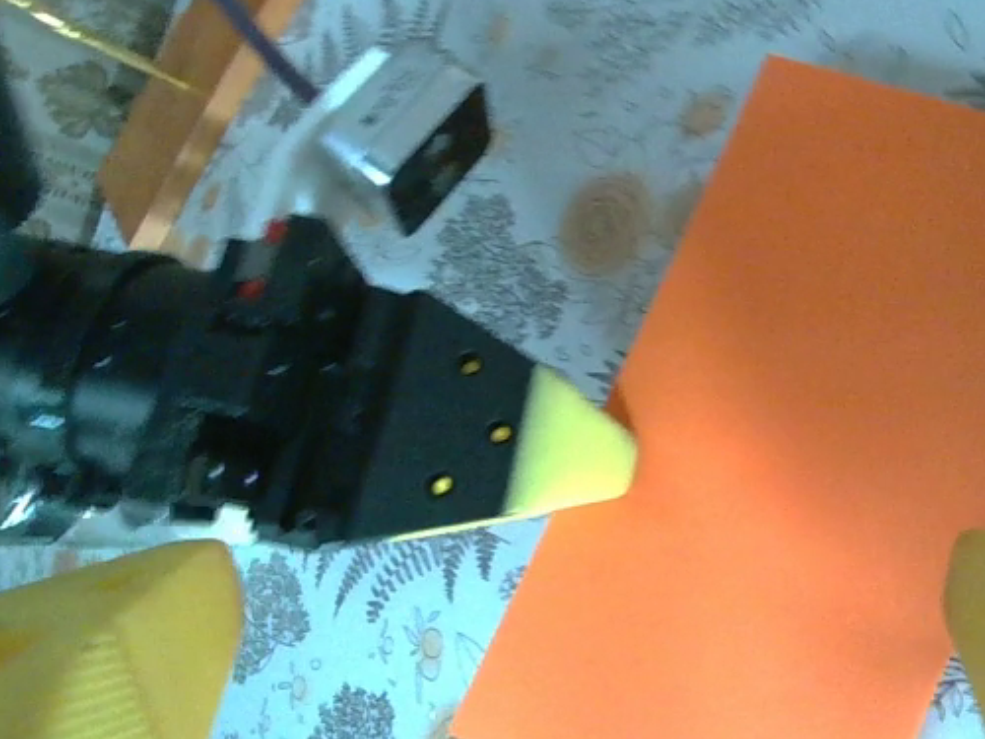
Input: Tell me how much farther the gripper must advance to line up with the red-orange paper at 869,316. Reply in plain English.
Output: It's 4.1 inches.
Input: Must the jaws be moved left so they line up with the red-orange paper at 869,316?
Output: no
